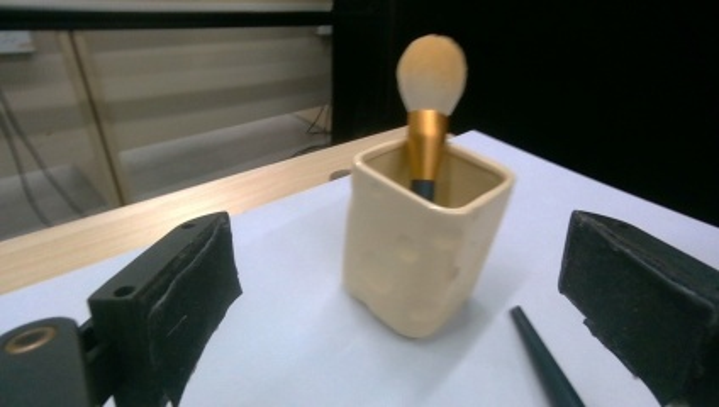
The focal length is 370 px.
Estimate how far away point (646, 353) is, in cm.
6.9
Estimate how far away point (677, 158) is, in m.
0.685
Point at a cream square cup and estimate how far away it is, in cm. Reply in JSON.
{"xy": [418, 241], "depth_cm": 20.1}
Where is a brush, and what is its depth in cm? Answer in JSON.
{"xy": [433, 65], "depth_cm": 23.0}
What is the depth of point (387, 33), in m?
1.066
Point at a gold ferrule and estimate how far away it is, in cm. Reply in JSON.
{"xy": [428, 122], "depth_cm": 23.9}
